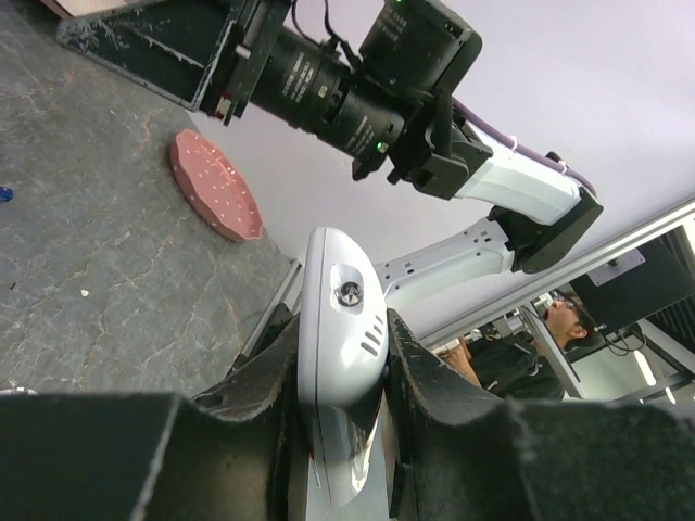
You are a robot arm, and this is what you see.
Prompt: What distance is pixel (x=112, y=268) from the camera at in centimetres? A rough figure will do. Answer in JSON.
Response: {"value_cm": 39}

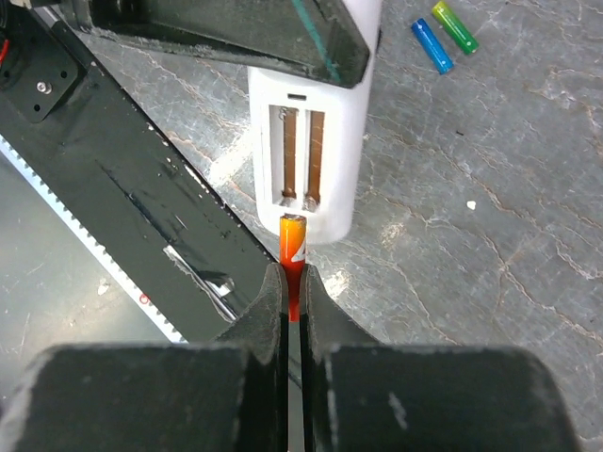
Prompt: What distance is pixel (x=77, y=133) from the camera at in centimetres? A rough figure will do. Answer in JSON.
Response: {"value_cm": 33}

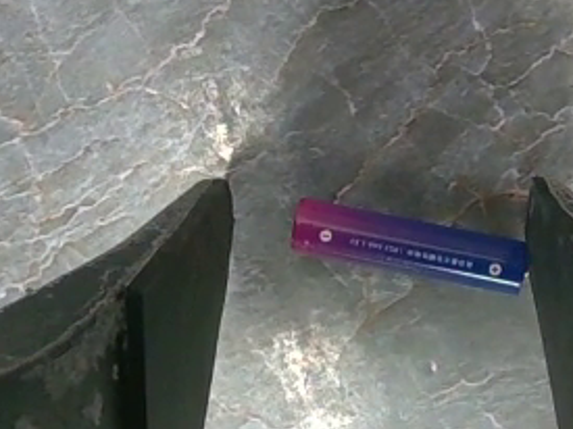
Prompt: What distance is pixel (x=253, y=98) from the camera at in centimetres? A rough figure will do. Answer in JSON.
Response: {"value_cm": 15}

